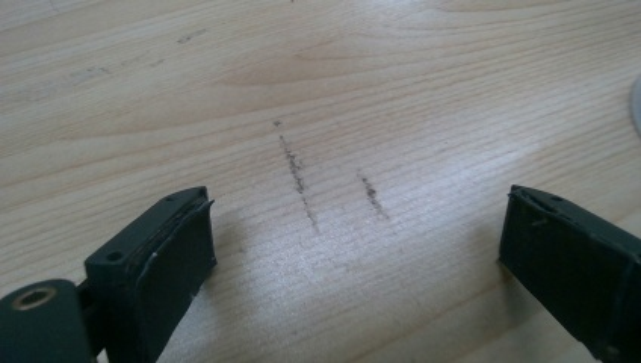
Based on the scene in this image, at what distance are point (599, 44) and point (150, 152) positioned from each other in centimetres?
17.9

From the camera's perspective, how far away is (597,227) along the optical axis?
0.064m

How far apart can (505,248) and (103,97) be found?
5.92 inches

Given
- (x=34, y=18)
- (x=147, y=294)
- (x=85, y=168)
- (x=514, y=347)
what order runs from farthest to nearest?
(x=34, y=18) > (x=85, y=168) > (x=514, y=347) > (x=147, y=294)

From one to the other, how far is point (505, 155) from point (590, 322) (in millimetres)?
63

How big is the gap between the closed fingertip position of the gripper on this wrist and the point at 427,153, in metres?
0.033

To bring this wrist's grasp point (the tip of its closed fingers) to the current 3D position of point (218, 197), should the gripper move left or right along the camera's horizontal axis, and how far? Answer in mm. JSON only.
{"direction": "left", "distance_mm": 44}

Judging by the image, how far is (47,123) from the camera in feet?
0.398

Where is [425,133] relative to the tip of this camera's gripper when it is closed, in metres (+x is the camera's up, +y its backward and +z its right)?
(0.025, -0.004, 0.028)

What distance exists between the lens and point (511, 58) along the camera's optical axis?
0.129m

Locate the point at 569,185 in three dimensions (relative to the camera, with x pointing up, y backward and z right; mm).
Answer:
(-1, -109, 83)

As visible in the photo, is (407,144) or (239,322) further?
(407,144)

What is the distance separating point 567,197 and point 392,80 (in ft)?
0.237

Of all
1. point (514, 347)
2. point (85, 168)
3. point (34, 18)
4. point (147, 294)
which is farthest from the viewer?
point (34, 18)

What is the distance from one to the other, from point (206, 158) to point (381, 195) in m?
0.062

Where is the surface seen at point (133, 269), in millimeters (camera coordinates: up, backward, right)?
(-16, -59, -34)

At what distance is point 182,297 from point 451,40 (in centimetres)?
13.3

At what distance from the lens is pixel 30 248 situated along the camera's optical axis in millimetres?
104

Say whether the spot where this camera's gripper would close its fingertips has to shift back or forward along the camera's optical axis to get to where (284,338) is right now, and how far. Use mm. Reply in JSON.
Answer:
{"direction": "back", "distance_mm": 20}

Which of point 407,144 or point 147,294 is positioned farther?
point 407,144

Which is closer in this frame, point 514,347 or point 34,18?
point 514,347

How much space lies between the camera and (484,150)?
11.5cm

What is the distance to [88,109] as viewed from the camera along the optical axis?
0.405 ft

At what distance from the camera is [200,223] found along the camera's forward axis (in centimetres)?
8.1

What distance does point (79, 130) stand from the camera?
120mm

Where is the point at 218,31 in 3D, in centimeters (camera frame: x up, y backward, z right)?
(6.3, -13.7, -4.3)

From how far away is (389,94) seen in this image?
124 millimetres
